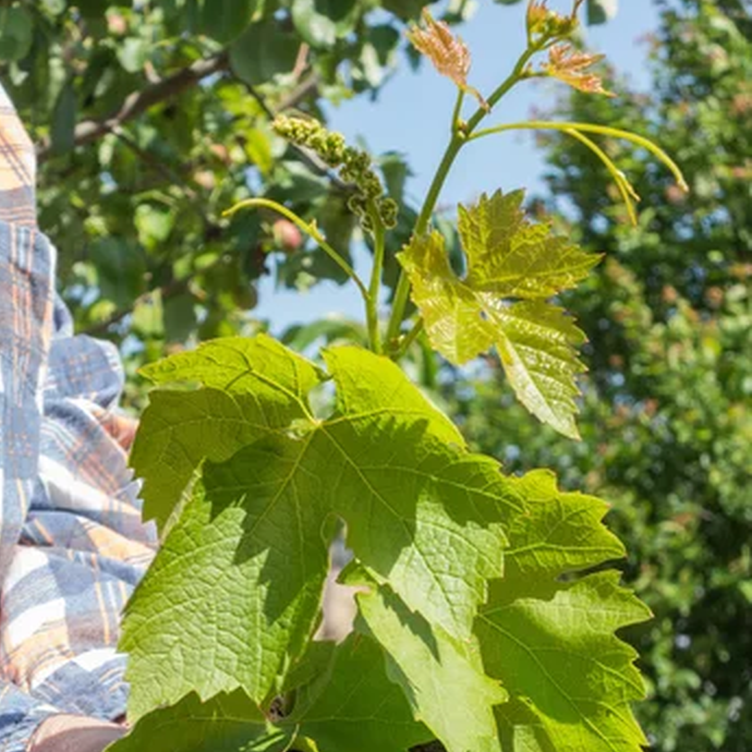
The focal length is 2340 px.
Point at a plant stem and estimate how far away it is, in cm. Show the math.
Location: (441, 177)
Opposite edges: (386, 347), (528, 49)
Size in the image = sqrt((528 - 386)**2 + (347 - 49)**2) = 330 px
Real size ~ 12.6 cm
Distance from the camera = focal length * real size / size in the image = 2340 * 12.6 / 330 = 89.3 cm
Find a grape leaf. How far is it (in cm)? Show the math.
Location: (293, 519)
Opposite edges: (127, 611), (458, 437)
Size in the image = sqrt((458 - 127)**2 + (611 - 437)**2) = 374 px
Real size ~ 13.8 cm
Distance from the camera = focal length * real size / size in the image = 2340 * 13.8 / 374 = 86.3 cm
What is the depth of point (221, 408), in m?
0.878
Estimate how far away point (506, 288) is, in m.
0.886
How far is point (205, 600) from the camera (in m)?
0.861
